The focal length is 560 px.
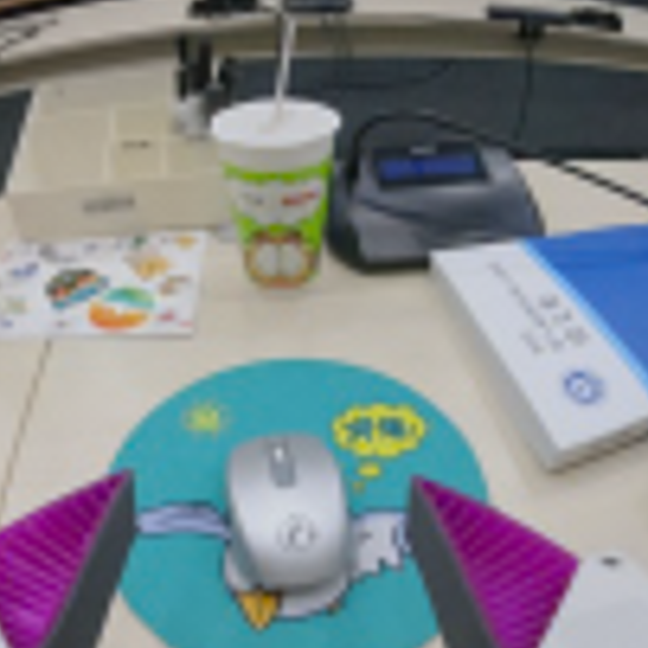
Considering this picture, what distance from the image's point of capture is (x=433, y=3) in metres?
1.555

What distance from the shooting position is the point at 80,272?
464 millimetres

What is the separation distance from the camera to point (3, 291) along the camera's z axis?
44.1cm

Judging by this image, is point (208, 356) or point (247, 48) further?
point (247, 48)

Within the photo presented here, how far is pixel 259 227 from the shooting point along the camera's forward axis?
397mm

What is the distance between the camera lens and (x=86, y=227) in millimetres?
500

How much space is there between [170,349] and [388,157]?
26.9cm

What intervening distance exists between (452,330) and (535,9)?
1505mm

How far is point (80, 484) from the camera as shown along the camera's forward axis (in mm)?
304

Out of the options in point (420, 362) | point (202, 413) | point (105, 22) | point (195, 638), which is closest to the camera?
point (195, 638)

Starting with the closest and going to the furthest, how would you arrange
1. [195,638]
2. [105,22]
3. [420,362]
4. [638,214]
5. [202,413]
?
[195,638]
[202,413]
[420,362]
[638,214]
[105,22]

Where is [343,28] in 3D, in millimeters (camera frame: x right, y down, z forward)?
(67, -799, 1384)

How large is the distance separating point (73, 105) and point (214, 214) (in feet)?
0.679

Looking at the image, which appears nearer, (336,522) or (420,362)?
(336,522)

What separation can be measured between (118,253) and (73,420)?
0.196 meters

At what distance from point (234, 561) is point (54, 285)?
0.303 m

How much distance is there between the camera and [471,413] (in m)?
0.354

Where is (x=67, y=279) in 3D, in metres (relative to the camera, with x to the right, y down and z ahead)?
(-0.224, -0.037, 0.456)

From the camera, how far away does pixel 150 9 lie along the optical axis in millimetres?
1581

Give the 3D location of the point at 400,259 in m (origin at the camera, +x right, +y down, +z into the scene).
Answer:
(0.064, -0.052, 0.462)

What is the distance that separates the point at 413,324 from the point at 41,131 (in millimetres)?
421

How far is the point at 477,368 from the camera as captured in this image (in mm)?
385

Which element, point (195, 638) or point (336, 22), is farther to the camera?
point (336, 22)
